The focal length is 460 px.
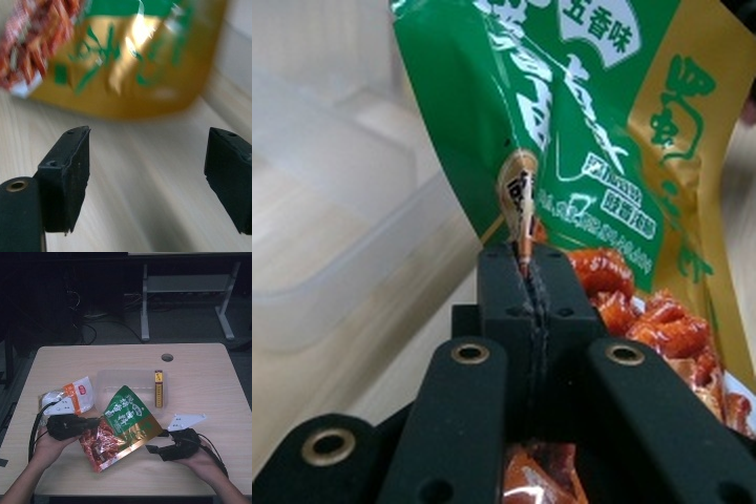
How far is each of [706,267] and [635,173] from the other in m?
0.046

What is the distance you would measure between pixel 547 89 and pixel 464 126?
0.084 ft

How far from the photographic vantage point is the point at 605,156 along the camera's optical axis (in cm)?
14.1

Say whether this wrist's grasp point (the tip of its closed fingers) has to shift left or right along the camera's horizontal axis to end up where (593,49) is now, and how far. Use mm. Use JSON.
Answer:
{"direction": "right", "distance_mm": 24}

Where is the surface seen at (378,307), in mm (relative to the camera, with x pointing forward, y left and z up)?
(207, 58, -26)

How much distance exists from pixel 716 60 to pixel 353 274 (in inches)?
5.86

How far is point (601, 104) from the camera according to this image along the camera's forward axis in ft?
0.479

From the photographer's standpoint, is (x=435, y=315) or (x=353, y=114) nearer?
(x=435, y=315)

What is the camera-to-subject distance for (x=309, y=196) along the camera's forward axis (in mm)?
245

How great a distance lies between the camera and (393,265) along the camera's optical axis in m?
0.213

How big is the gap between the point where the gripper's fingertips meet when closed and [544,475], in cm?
4.7

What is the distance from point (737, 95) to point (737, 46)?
1.6 centimetres

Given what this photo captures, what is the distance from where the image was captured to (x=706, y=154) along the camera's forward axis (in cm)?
16.4

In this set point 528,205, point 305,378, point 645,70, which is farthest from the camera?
point 305,378

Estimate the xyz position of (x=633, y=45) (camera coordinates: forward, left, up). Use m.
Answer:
(0.148, -0.041, 0.066)

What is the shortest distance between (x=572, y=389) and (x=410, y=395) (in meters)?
0.120

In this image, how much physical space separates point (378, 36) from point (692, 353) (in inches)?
10.95

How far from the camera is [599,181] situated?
0.138 m

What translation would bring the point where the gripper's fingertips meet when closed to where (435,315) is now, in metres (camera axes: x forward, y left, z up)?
(0.096, 0.035, -0.022)

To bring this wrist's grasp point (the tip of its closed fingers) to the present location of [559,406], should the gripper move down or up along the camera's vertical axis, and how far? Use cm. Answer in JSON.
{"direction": "down", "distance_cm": 2.0}

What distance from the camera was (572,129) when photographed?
135 millimetres

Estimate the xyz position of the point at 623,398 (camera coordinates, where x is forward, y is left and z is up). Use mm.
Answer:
(62, -16, -20)

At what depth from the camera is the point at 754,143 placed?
0.362 meters

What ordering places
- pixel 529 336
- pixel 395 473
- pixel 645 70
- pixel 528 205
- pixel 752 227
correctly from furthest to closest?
pixel 752 227
pixel 645 70
pixel 528 205
pixel 529 336
pixel 395 473

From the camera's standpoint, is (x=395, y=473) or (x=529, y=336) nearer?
(x=395, y=473)

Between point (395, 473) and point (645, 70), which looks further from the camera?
point (645, 70)

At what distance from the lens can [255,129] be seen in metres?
0.241
